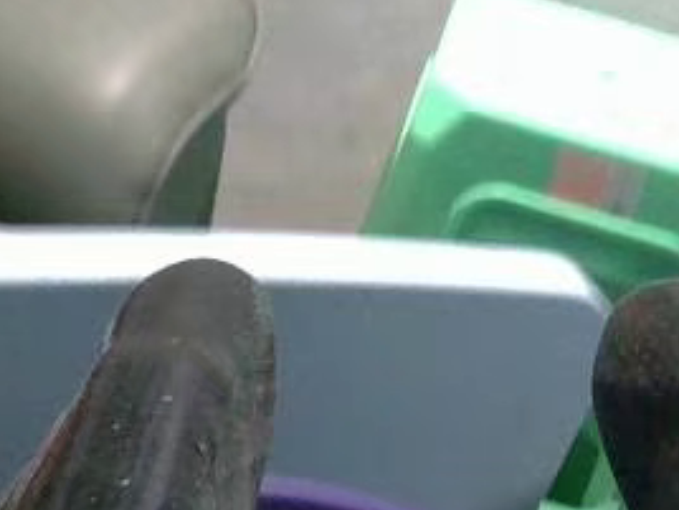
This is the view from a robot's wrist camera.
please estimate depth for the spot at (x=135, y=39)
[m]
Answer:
That's 0.711m.
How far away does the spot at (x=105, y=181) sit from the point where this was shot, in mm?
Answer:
660mm or so.
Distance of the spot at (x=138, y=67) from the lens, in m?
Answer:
Somewhere near 0.696m.
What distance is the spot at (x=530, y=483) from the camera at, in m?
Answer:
Close to 0.475m.
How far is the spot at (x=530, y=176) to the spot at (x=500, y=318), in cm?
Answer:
I'd say 28.5cm.
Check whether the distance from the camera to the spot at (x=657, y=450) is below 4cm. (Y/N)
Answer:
N
